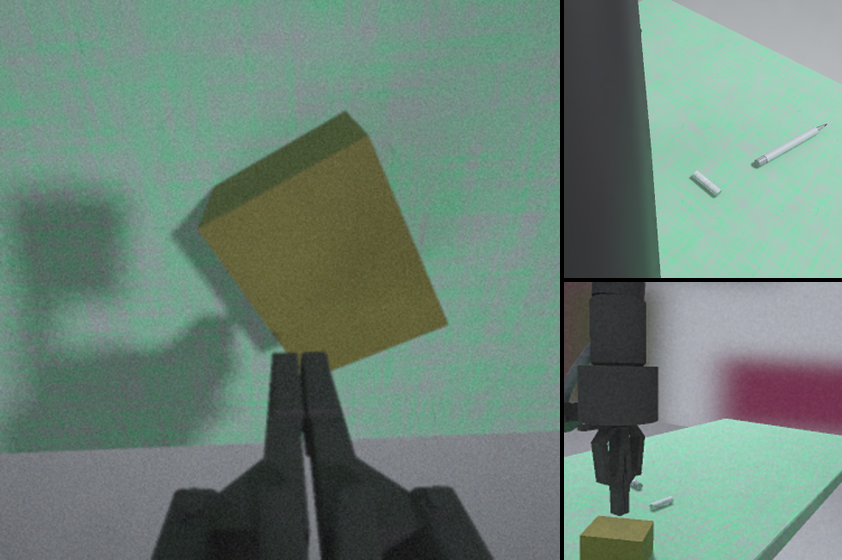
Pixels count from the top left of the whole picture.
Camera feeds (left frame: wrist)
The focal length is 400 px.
Could you check if the block seen at (x=324, y=248) is closer to the camera than 5.6 cm? Reply YES or NO. Answer: NO
Could you check if pixel (x=453, y=251) is closer to the camera than 28 cm? Reply YES or NO. Answer: YES
Could you check if pixel (x=441, y=88) is closer to the camera than 5.5 cm? Reply YES or NO. Answer: NO
Could you check if pixel (x=48, y=282) is closer to the camera than 10 cm? Reply YES or NO. Answer: NO
Could you check if pixel (x=60, y=35) is closer to the camera than 7 cm? Reply YES or NO. Answer: NO
Could you check if pixel (x=458, y=361) is closer to the camera than 40 cm? Reply YES or NO. Answer: YES
